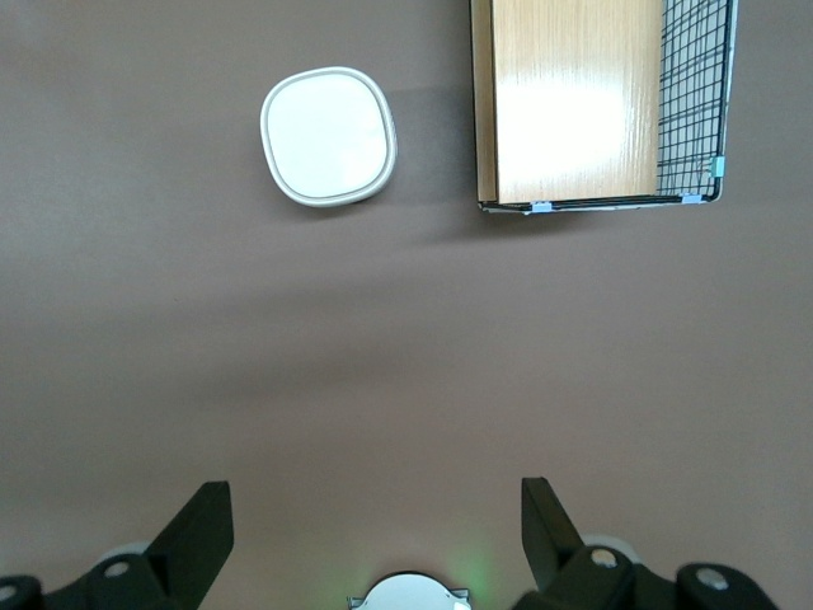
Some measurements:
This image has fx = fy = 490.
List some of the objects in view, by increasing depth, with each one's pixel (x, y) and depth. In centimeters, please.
black wire basket: [698, 36], 40.8 cm
wooden board: [576, 97], 45.7 cm
white round device: [328, 135], 48.7 cm

